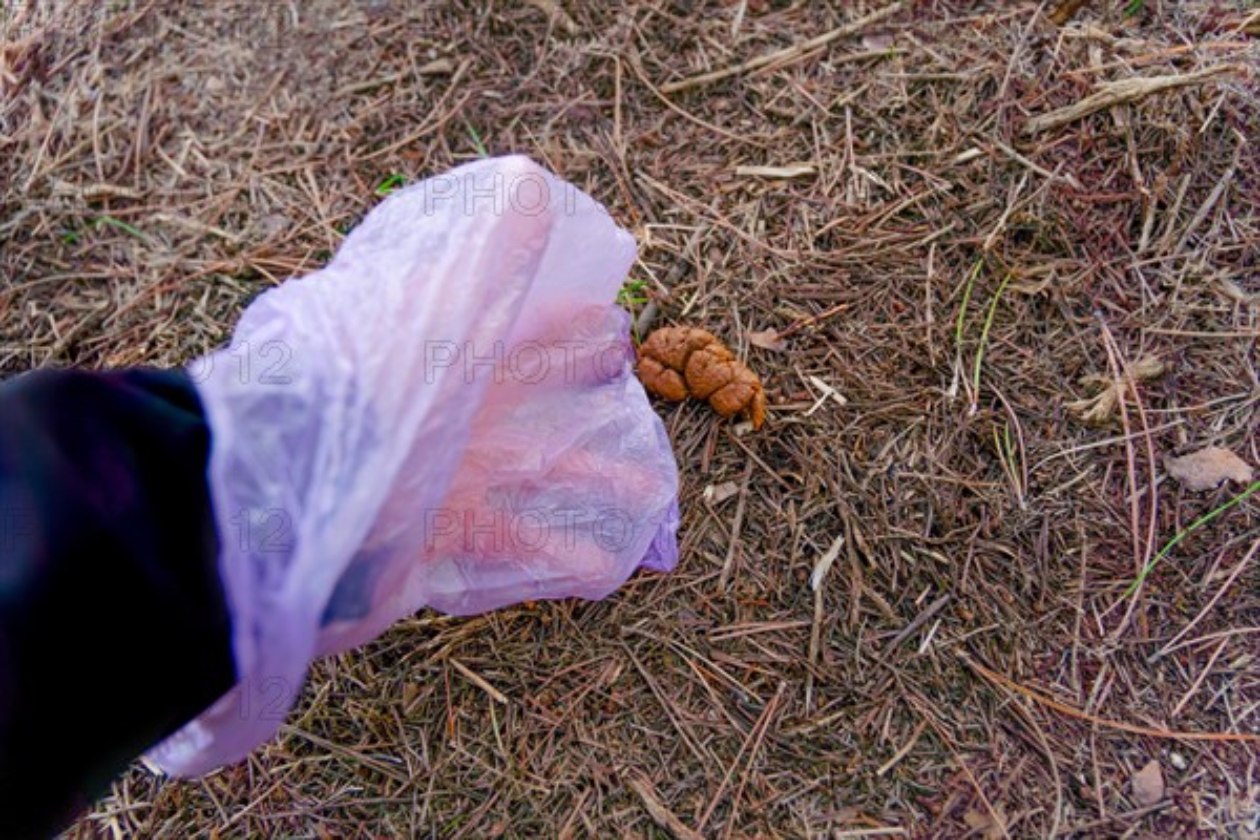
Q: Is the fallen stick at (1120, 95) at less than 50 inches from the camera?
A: yep
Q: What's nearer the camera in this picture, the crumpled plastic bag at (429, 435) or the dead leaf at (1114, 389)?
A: the crumpled plastic bag
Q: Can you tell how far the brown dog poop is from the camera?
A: approx. 28.4 inches
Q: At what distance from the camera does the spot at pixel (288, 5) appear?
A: approx. 34.0 inches
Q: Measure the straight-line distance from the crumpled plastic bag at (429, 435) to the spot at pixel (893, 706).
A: approx. 12.5 inches
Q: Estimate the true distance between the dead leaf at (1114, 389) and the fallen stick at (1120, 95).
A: approx. 7.5 inches
